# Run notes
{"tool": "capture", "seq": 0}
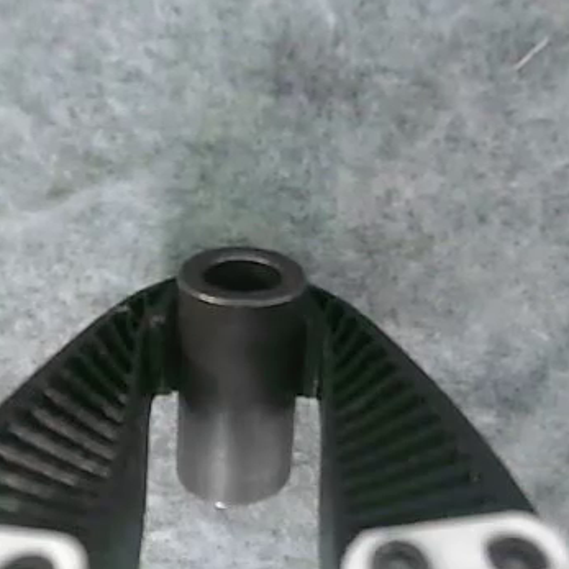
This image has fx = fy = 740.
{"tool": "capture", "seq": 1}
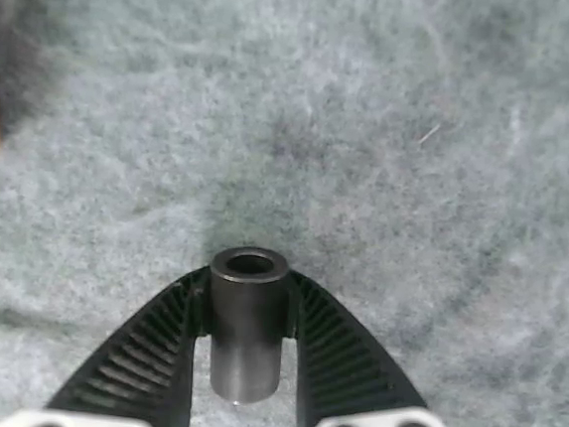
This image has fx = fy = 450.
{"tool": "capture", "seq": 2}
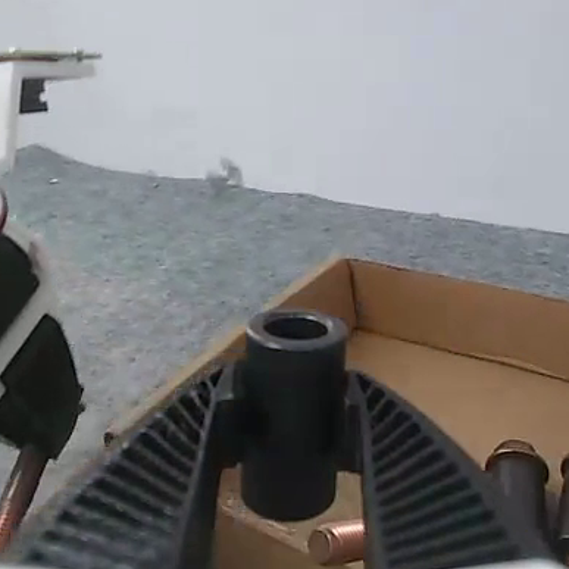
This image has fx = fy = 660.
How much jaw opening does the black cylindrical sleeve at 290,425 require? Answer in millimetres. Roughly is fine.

16 millimetres.

